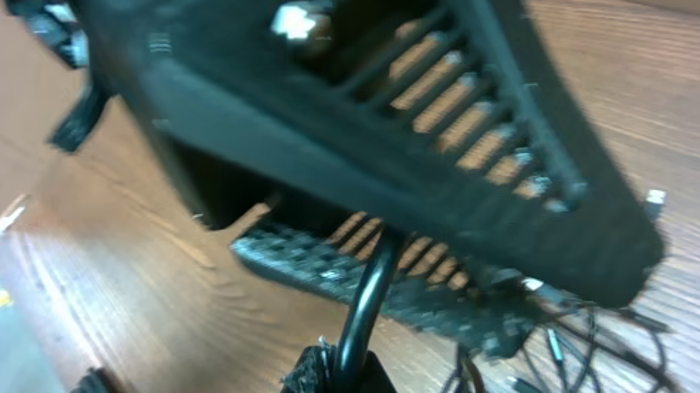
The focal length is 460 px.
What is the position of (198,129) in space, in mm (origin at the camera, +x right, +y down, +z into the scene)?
(-23, -10, 71)

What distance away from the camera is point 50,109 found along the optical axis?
32.31 inches

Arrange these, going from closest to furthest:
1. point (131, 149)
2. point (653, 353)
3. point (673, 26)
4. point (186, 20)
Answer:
point (186, 20), point (653, 353), point (673, 26), point (131, 149)

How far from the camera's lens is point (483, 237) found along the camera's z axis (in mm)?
67

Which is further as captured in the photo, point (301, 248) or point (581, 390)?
point (581, 390)

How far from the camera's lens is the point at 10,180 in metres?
0.825

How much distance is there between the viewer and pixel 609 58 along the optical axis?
0.516 m

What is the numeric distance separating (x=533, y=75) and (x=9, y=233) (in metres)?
0.996

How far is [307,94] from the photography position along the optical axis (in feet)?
0.213

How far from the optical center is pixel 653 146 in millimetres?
460

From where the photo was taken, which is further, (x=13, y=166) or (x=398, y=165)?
(x=13, y=166)

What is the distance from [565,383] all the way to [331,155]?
430 mm

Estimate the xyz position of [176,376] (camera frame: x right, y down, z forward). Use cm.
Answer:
(-21.7, 22.6, 57.0)

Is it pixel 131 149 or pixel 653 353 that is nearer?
pixel 653 353

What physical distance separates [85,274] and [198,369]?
0.915 feet

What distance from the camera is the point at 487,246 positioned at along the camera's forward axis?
6.7cm

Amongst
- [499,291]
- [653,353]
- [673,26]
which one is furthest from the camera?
[673,26]

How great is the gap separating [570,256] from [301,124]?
0.044 metres

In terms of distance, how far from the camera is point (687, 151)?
17.60 inches

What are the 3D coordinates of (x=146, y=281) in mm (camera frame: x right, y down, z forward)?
(-289, 121, 652)

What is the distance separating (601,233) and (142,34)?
7.2 centimetres

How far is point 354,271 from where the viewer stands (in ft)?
0.384

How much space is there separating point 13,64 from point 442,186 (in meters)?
0.910
